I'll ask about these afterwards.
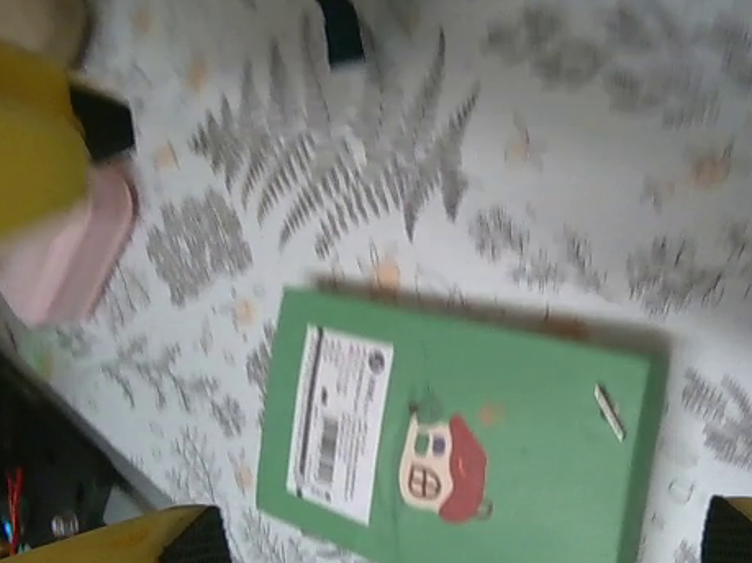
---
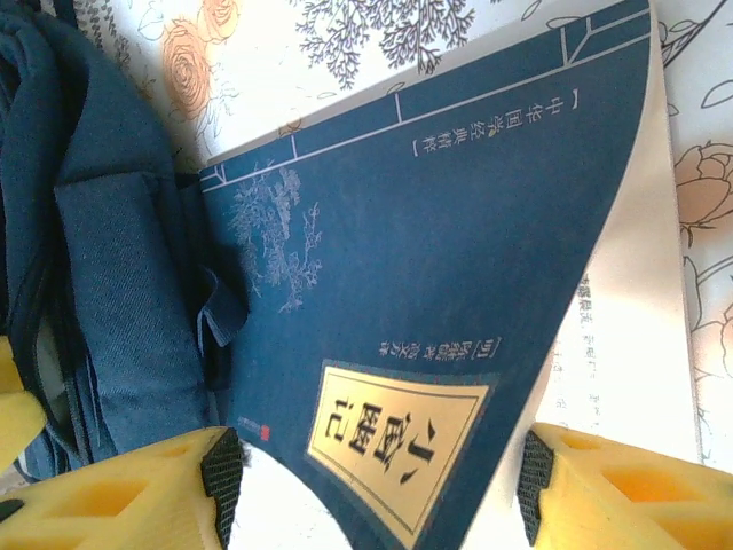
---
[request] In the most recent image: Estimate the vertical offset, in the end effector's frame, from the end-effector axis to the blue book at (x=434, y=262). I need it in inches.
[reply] Just 0.7 in up.
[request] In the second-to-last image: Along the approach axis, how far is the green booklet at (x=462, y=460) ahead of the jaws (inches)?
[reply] Around 3.6 in to go.
